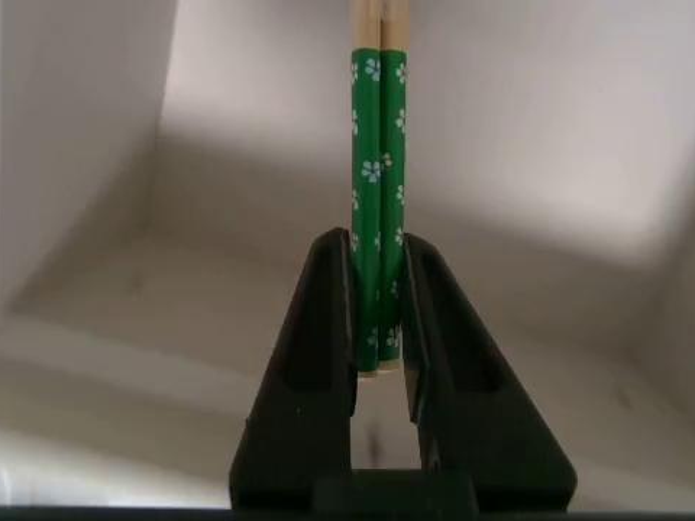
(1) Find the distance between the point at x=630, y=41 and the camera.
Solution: It's roughly 270 mm from the lens.
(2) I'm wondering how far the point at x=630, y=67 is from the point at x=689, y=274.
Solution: I'd say 125 mm.
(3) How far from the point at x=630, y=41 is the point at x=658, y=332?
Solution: Somewhere around 172 mm.
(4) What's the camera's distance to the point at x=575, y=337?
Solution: The camera is 313 mm from the point at x=575, y=337.
